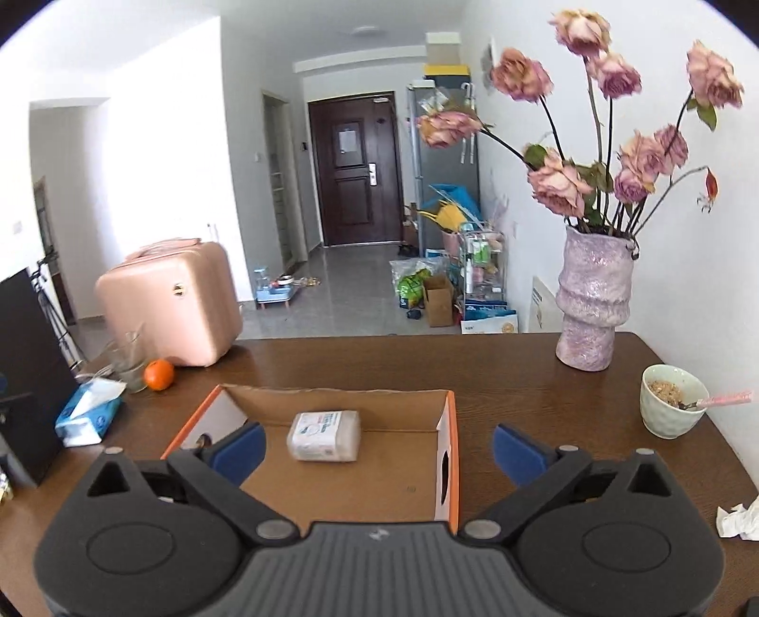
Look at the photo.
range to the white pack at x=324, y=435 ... 410 mm
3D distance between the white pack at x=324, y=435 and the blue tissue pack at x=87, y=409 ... 440 mm
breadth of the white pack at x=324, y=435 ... 64 mm
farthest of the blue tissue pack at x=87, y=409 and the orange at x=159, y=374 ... the orange
